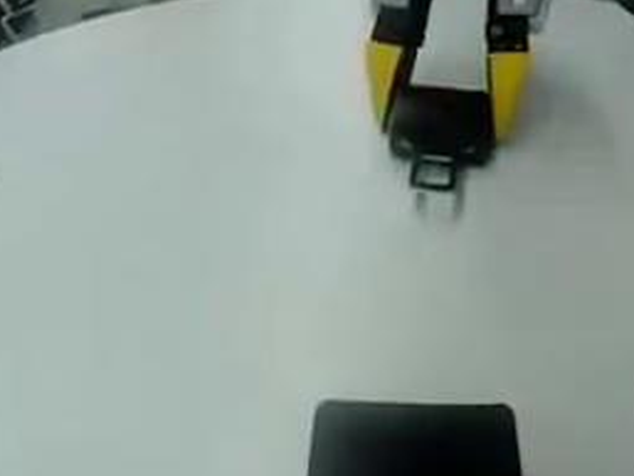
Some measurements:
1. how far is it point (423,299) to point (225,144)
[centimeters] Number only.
16.3
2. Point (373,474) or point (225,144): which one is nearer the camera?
point (373,474)
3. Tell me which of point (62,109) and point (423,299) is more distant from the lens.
point (62,109)
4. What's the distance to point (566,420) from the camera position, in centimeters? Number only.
14.1
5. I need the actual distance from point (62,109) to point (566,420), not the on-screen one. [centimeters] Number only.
42.0
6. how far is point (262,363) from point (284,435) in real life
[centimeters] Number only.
2.9
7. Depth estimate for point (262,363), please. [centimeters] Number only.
17.2
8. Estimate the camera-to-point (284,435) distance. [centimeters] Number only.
15.0
